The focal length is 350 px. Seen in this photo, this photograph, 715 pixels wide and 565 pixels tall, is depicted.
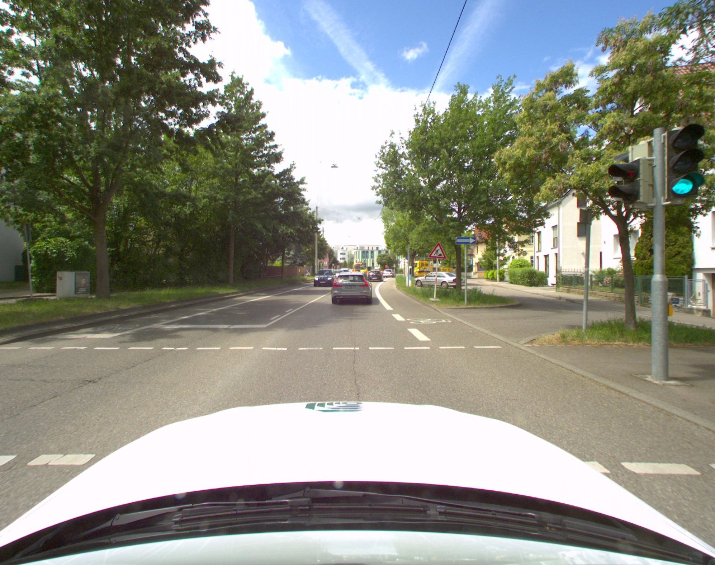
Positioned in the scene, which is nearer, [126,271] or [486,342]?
[486,342]

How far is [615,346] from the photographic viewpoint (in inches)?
280

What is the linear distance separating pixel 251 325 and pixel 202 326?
1.35m

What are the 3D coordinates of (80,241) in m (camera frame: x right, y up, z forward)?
(-14.98, 2.16, 17.46)

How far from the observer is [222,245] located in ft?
99.5

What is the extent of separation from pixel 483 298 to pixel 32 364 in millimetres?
15044

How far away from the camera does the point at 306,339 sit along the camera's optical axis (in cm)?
779

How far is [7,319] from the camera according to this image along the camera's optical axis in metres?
8.01

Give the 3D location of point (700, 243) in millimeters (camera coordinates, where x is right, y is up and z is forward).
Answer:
(15691, 1829, 17403)

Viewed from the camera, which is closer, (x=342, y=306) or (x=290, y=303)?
(x=342, y=306)

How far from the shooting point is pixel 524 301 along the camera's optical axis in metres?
18.4

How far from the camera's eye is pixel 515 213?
54.2 feet

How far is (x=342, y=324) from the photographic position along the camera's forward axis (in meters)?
9.86

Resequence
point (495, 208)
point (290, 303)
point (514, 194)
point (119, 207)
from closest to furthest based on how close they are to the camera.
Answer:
point (514, 194), point (495, 208), point (290, 303), point (119, 207)

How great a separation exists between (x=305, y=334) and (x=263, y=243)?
2877cm

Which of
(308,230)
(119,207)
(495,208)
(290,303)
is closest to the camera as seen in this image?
(495,208)

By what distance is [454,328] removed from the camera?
9323 millimetres

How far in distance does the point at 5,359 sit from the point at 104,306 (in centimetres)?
569

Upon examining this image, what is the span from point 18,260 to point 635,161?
36.2 m

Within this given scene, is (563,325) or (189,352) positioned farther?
(563,325)

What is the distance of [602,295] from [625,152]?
19.1 meters

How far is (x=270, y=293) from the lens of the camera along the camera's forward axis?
22799 millimetres

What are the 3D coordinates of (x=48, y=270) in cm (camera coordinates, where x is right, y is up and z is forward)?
(-1609, 60, 1677)
